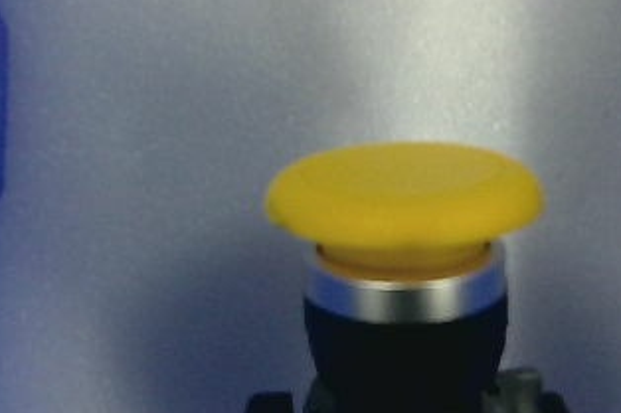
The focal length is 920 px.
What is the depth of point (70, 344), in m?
0.173
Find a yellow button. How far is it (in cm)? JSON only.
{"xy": [408, 208], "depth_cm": 13.6}
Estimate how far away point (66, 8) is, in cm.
16.4
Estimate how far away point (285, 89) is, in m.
0.166
